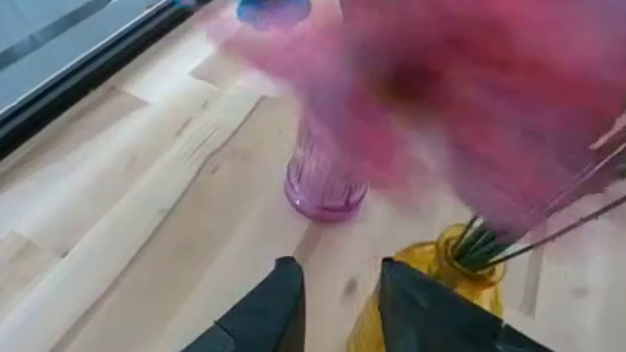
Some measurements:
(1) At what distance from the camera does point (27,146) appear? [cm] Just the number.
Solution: 39.2
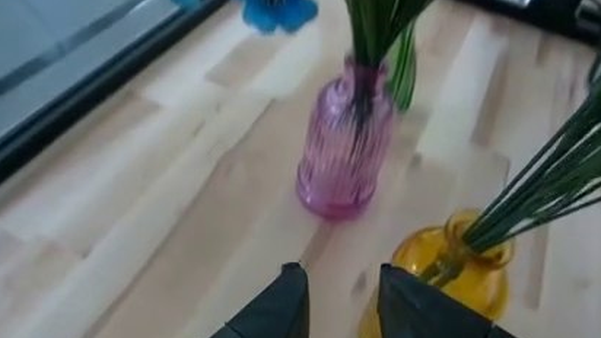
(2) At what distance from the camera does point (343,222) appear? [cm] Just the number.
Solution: 37.5
